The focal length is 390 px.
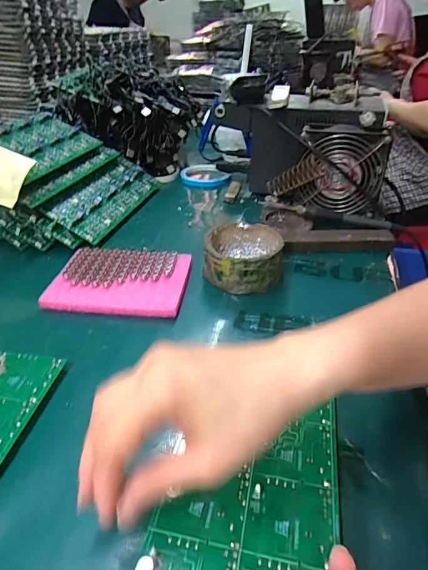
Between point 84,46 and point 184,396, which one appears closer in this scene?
point 184,396

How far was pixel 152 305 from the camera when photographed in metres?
0.393

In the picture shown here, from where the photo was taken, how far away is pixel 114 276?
1.402 ft

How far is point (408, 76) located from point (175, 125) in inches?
28.01

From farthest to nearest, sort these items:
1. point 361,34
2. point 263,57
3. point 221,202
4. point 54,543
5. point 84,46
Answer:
point 361,34 > point 263,57 > point 84,46 > point 221,202 > point 54,543

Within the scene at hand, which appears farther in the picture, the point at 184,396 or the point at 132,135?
the point at 132,135

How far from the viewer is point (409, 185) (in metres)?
1.027

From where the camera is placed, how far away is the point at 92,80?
0.678 meters

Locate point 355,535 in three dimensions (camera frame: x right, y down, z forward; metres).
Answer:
(0.084, 0.149, 0.230)

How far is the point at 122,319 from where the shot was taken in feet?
1.290

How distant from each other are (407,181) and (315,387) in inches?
38.96

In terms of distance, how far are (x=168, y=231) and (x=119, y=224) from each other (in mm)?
71

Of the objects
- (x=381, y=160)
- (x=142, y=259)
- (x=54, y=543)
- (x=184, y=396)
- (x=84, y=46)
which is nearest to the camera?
(x=184, y=396)

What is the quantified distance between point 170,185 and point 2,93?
0.434m

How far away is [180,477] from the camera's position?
0.655ft

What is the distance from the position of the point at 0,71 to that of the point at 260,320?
0.762 meters

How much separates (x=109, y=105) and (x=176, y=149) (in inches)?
5.23

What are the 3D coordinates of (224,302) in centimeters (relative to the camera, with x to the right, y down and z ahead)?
(1.1, 1.9, 42.2)

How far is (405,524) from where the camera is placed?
236 millimetres

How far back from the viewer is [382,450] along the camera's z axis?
0.276 m

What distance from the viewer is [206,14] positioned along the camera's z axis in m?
1.610

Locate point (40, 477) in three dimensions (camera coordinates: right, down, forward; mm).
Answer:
(-115, 128, 256)
